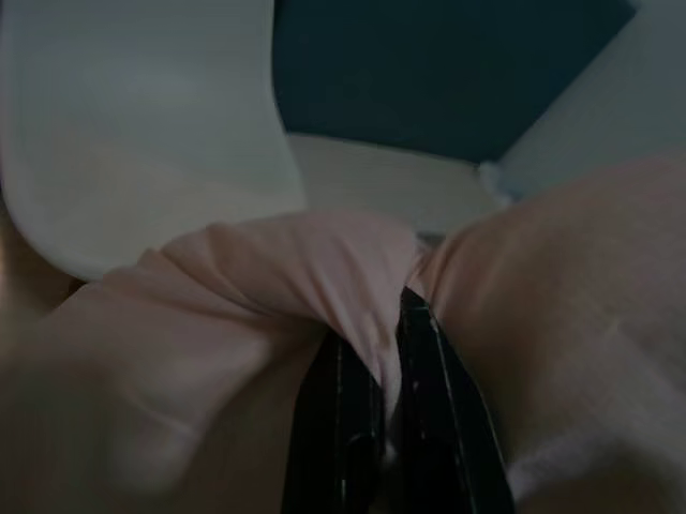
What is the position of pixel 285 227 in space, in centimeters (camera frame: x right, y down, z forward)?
(-1.3, -0.6, 9.6)

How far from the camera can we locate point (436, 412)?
71 mm

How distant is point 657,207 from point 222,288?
9.4 centimetres

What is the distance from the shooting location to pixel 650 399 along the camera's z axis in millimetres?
70

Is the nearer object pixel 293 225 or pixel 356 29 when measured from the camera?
pixel 293 225

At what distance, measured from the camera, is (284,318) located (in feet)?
0.288

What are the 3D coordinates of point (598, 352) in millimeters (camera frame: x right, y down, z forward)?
(45, 18, 78)

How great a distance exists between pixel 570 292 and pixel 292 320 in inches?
2.16

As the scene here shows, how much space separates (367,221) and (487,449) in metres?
0.055

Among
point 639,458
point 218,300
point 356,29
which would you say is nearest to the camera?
point 639,458

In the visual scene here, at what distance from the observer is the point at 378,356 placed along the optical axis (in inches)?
3.14

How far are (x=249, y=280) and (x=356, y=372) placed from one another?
0.028m

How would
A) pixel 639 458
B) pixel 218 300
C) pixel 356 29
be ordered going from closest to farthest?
pixel 639 458
pixel 218 300
pixel 356 29

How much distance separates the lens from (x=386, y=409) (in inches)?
2.99

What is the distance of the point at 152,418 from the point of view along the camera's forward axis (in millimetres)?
88

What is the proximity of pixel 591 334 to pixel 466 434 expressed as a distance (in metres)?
0.031

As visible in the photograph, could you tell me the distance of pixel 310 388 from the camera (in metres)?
0.081

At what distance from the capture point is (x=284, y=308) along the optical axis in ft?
0.282

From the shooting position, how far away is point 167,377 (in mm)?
91

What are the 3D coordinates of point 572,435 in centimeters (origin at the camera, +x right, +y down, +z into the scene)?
(3.9, 3.1, 7.4)

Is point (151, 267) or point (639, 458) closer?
point (639, 458)

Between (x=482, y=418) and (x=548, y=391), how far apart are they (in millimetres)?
16
